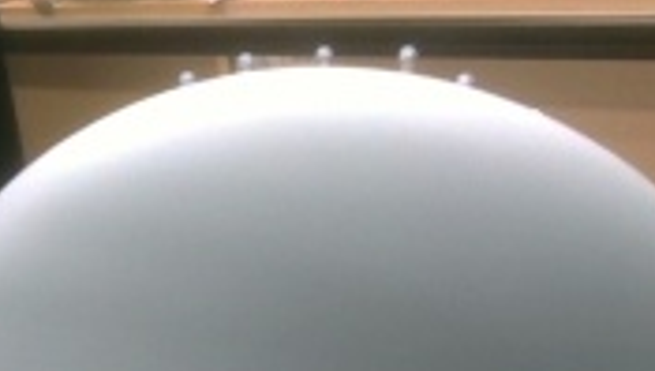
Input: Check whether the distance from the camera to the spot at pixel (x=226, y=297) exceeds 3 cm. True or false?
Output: true
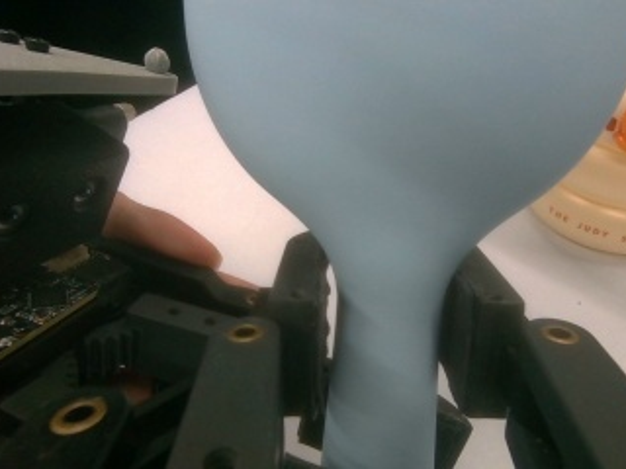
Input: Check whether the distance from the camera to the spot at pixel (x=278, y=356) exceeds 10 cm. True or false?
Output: false
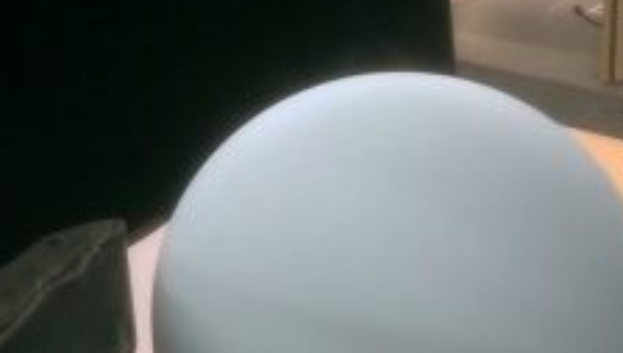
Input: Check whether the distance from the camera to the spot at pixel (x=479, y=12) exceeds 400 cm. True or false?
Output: false
